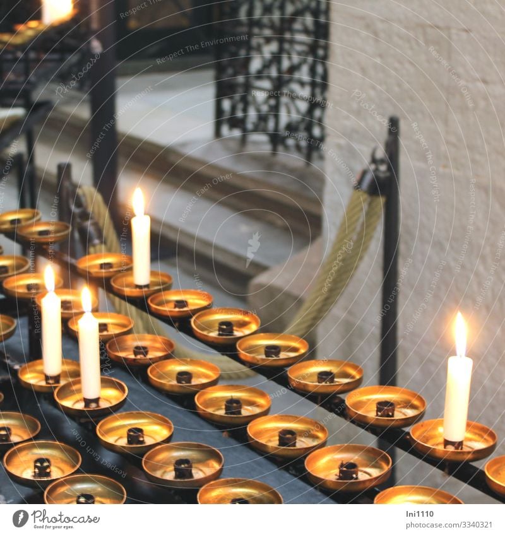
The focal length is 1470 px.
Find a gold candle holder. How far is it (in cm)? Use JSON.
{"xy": [415, 496], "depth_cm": 123.4}
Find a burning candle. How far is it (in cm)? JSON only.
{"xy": [457, 390], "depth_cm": 121.9}
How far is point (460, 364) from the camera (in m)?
1.214
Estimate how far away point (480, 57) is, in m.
1.782
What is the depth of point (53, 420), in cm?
147.0
